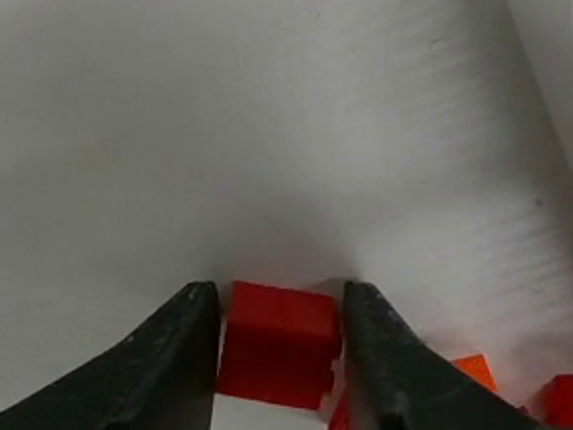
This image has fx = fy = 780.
Along the camera's viewing axis, the spot at column 273, row 221 is 145 mm out.
Measured point to point, the spot at column 108, row 279 and the spot at column 12, row 305 are 20 mm apart.
The vector from the spot at column 273, row 221 to the spot at column 472, row 186 has a length of 37 mm.
